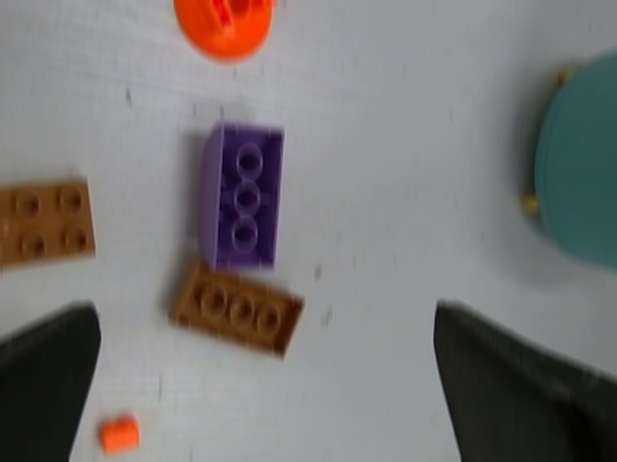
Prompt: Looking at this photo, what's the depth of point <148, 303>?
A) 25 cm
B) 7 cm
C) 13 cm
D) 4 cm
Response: A

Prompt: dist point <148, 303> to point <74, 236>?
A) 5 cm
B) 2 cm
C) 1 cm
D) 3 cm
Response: A

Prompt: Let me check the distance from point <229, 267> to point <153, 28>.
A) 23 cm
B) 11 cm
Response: B

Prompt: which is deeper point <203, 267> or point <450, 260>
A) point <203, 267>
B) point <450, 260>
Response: B

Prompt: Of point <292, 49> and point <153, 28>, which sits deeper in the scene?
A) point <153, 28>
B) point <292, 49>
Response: B

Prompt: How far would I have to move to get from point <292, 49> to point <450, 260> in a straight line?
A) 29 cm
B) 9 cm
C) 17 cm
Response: C

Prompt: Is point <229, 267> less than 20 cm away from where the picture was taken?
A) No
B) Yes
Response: A

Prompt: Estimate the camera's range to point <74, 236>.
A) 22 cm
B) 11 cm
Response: A

